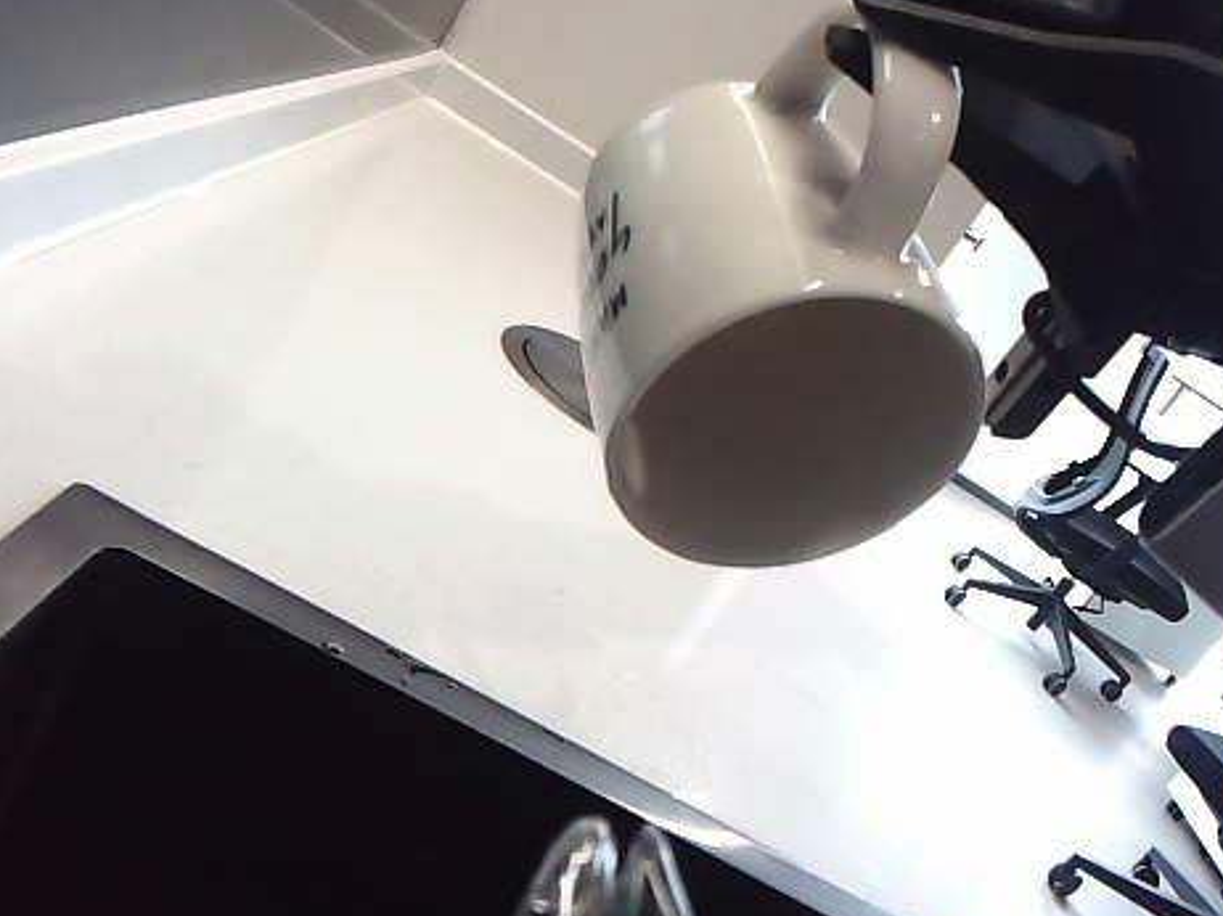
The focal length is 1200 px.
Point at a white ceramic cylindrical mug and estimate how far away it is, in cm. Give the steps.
Position in the image: (779, 361)
Opposite edges: (759, 82), (798, 559)
Size in the image = √((798 − 759)² + (559 − 82)²) = 479 px
True size ≈ 12.3 cm
Distance = focal length × true size ÷ size in the image = 1200 × 12.3 ÷ 479 = 30.8 cm
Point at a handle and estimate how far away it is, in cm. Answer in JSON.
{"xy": [914, 91], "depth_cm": 25.0}
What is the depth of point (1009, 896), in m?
0.61
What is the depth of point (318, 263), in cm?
79.0
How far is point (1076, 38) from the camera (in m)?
0.25
